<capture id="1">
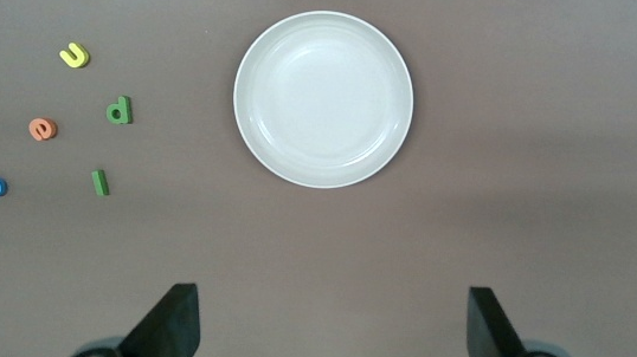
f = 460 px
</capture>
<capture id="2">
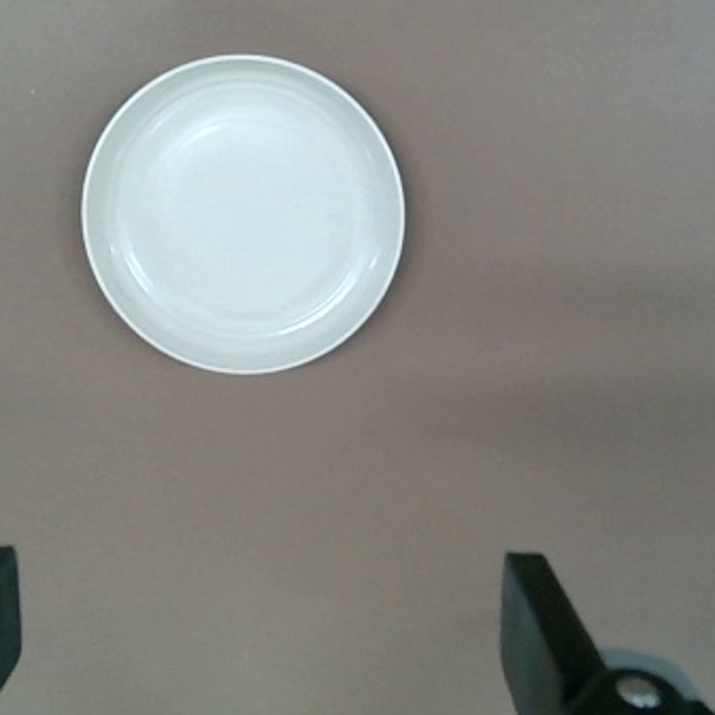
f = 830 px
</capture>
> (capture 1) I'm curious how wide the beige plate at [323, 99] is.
approximately 201 millimeters
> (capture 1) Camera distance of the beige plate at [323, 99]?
approximately 529 millimeters
